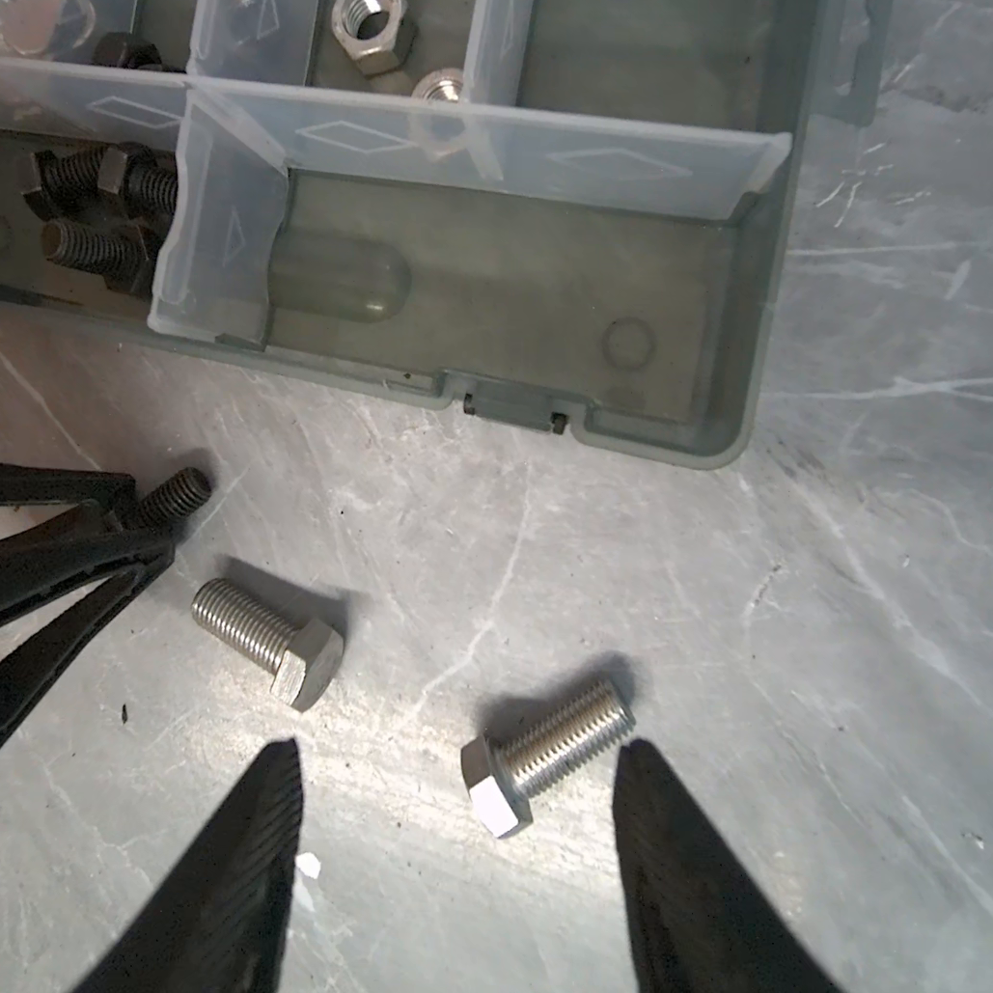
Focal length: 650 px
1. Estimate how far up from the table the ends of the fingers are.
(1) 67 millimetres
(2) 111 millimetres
2
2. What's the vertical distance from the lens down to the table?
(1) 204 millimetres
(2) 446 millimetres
1
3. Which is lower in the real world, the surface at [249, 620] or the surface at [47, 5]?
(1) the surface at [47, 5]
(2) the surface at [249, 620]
2
